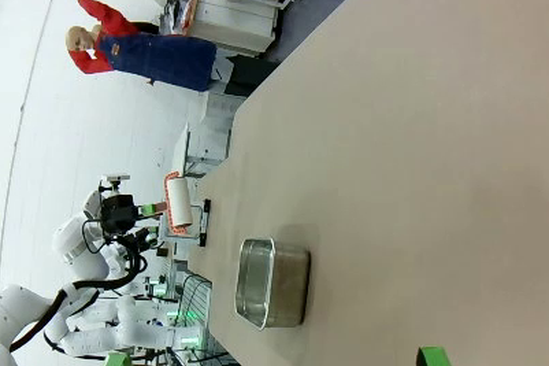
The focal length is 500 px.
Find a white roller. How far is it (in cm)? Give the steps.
Pixel: (178, 189)
Endpoints: (175, 179), (182, 225)
Size in pixels = sqrt((182 - 175)^2 + (225 - 179)^2) = 47 px
Actual size ≈ 9.9 cm
Distance = focal length * actual size / size in pixels = 500 * 9.9 / 47 = 105.3 cm
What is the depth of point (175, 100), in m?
5.173
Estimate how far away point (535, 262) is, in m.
0.300
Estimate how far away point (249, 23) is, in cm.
419.3
